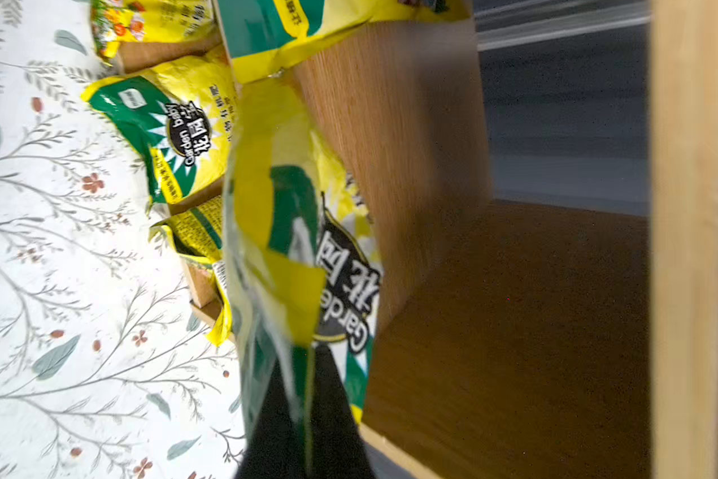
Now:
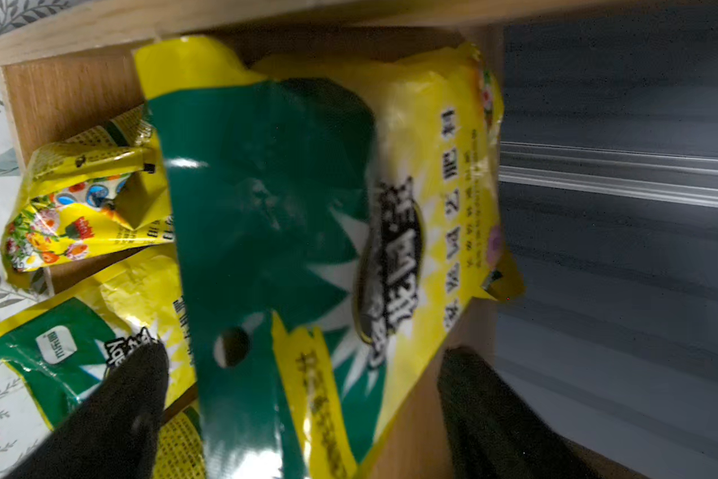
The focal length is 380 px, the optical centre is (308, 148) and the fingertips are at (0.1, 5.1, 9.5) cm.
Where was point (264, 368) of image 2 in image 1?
out of view
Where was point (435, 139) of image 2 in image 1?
out of view
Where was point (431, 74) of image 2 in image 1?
out of view
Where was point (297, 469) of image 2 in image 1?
out of view
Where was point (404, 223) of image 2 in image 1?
out of view
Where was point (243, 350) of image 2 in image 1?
out of view
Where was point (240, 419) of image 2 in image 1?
out of view
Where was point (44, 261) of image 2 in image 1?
[116, 34]
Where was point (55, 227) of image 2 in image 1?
[120, 2]
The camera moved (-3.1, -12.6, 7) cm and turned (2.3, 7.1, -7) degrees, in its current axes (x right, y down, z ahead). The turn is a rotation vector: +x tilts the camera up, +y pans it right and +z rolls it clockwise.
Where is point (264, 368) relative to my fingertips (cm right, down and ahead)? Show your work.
In image 1: out of view, so can't triangulate
Depth ≈ 8.3 cm
Right of the camera ≈ -1.0 cm
Down from the camera ≈ 4.5 cm
Offset = (right, down, depth) − fingertips = (-1.0, 4.5, 8.3) − (0.1, 5.1, 9.5) = (-1.1, -0.6, -1.2) cm
Would the fingertips close on that exact spot? maybe
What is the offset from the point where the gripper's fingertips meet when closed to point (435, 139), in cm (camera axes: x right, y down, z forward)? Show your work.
In image 1: out of view, so can't triangulate
Depth ≈ 11.9 cm
Right of the camera = (x − centre x) × depth ÷ focal length = (435 − 308) × 11.9 ÷ 380 = 4.0 cm
Down from the camera = (y − centre y) × depth ÷ focal length = (139 − 148) × 11.9 ÷ 380 = -0.3 cm
Offset = (right, down, depth) − fingertips = (4.0, -0.3, 11.9) − (0.1, 5.1, 9.5) = (3.9, -5.4, 2.4) cm
Would the fingertips close on that exact spot? no
